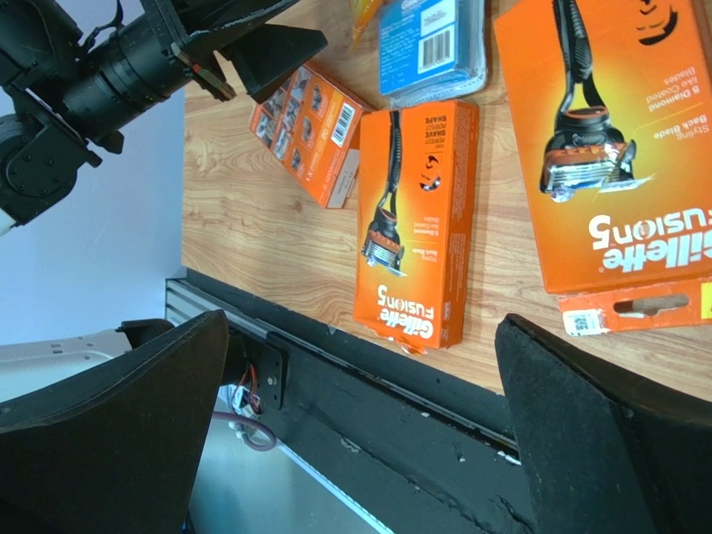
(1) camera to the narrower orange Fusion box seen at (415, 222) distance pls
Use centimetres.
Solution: 35.2 centimetres
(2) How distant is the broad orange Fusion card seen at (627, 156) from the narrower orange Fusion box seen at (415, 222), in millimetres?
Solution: 148 millimetres
